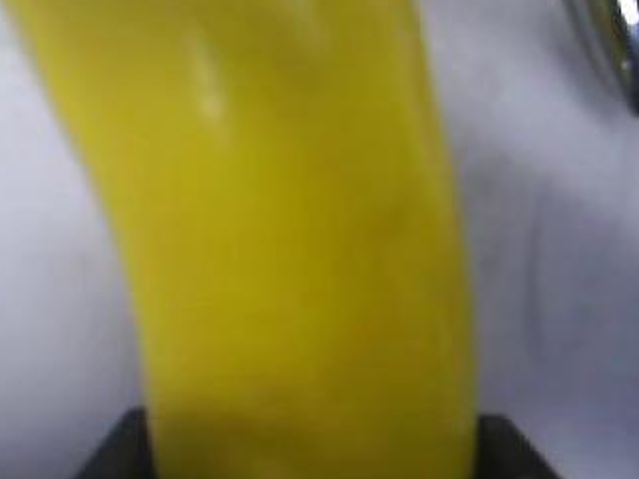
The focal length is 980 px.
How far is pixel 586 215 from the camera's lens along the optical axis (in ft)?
0.398

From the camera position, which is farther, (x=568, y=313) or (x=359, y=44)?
(x=568, y=313)

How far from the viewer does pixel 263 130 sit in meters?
0.086

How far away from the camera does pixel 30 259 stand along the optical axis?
118 mm

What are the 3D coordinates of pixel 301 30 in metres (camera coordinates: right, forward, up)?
(-0.002, 0.085, 0.018)

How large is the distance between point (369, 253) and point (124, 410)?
0.049 metres

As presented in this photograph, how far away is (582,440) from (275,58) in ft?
0.233

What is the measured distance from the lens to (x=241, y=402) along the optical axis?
3.64 inches

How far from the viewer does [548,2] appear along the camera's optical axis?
0.115 metres

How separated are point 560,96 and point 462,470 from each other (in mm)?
46

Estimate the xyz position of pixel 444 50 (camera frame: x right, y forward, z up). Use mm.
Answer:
(15, 115, 22)

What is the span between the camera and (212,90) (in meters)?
0.086

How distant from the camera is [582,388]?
127mm

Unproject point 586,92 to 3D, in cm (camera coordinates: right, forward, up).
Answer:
(3.2, 11.8, 1.8)

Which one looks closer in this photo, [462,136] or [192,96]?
[192,96]

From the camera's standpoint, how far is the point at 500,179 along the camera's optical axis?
0.119 metres

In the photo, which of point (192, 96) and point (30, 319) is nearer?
point (192, 96)

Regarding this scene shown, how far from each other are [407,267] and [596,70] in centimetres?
4.1

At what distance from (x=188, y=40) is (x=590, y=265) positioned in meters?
0.062

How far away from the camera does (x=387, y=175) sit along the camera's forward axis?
90 millimetres
